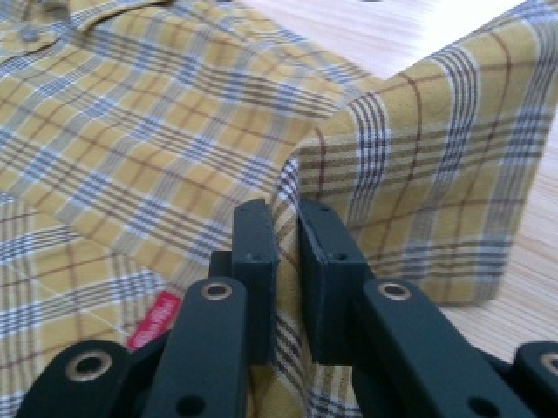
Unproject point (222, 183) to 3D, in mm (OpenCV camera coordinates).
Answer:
(-27, -12, 180)

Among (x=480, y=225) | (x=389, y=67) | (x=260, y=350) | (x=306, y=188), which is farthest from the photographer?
(x=389, y=67)

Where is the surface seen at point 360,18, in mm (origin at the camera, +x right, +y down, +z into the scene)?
(58, -137, 276)

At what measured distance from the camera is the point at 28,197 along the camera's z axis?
0.168 m

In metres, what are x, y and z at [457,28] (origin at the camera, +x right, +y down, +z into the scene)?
(0.125, -0.127, 0.277)

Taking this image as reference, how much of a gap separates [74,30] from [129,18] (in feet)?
0.126

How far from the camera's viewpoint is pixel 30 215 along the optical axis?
6.43 inches

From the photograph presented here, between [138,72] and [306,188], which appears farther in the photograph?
[138,72]

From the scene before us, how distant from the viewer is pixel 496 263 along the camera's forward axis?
0.484 ft

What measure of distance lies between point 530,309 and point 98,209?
19.0 centimetres

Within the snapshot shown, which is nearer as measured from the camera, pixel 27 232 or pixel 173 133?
pixel 27 232

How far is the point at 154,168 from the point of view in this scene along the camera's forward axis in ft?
0.592

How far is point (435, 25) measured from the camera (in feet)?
0.912

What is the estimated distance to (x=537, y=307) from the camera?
6.46 inches

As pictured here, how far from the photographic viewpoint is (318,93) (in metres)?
0.205

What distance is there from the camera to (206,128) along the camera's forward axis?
0.662 ft

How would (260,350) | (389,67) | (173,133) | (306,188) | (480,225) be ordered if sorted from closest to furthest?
(260,350) → (306,188) → (480,225) → (173,133) → (389,67)

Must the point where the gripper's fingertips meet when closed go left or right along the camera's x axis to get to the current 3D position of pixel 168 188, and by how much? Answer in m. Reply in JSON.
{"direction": "left", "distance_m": 0.051}

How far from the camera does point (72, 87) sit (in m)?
0.207

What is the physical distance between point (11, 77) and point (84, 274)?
0.452 ft

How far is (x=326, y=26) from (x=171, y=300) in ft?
0.707

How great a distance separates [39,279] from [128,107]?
0.103 m

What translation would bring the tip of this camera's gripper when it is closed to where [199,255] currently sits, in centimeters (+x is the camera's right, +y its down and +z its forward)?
(-3.3, 1.3, 4.6)

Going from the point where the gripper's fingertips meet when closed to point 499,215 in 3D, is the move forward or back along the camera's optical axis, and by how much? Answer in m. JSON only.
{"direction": "forward", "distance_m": 0.029}

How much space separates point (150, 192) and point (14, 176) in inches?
2.73

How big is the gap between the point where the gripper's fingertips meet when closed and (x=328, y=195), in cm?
1.8

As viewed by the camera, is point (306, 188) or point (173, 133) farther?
point (173, 133)
